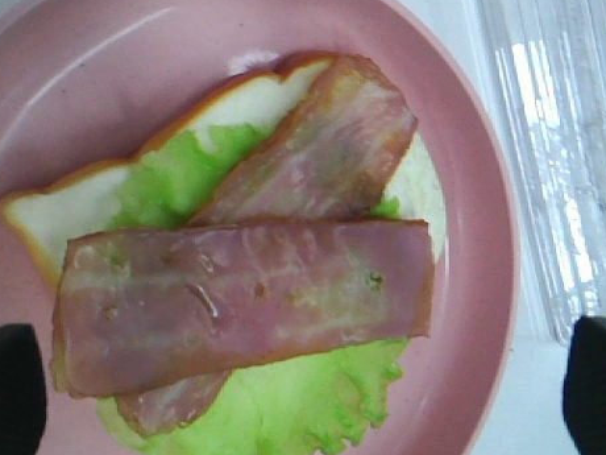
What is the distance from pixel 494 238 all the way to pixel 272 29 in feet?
0.375

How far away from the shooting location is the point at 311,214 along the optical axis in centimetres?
20.6

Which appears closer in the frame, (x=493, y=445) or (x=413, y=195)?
(x=413, y=195)

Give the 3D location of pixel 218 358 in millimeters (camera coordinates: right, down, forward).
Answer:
(-24, 37, 190)

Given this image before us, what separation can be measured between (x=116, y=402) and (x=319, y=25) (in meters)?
0.136

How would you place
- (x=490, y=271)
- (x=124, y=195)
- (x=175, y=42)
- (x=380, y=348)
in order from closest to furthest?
1. (x=124, y=195)
2. (x=175, y=42)
3. (x=380, y=348)
4. (x=490, y=271)

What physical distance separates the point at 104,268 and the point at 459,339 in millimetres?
143

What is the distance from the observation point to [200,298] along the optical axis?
18.5 centimetres

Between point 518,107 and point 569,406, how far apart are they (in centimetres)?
18.9

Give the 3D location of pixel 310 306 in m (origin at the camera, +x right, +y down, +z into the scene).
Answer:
(0.002, 0.025, 0.204)

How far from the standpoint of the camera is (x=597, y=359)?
111 mm

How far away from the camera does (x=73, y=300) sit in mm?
169

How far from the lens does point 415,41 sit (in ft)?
0.727

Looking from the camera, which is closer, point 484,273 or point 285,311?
point 285,311

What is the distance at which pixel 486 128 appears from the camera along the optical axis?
0.770 feet

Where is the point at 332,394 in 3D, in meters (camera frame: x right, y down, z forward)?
(0.010, 0.056, 0.221)

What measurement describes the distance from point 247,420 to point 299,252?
0.178 ft

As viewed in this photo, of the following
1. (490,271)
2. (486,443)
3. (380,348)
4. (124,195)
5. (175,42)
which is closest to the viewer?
(124,195)

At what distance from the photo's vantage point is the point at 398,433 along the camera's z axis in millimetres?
251

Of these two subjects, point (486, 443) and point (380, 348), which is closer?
point (380, 348)

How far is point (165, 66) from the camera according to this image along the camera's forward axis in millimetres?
206

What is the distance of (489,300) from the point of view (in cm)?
25.2

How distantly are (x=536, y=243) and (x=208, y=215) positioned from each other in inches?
6.70
